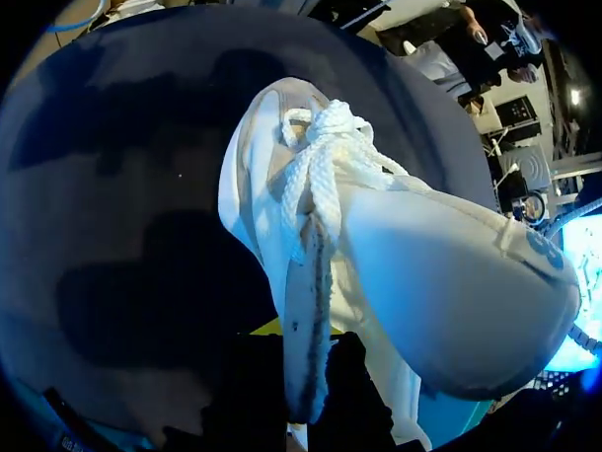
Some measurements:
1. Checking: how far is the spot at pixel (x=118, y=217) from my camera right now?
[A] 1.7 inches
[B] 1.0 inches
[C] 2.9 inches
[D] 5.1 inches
D
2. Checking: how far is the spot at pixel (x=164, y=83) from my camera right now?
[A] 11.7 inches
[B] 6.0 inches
B
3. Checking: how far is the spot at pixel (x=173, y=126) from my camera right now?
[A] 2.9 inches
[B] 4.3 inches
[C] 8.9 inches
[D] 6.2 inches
D
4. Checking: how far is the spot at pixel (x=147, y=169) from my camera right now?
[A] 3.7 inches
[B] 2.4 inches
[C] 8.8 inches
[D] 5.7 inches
D
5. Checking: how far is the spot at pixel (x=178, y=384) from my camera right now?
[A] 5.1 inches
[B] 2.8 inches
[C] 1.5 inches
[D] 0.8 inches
A
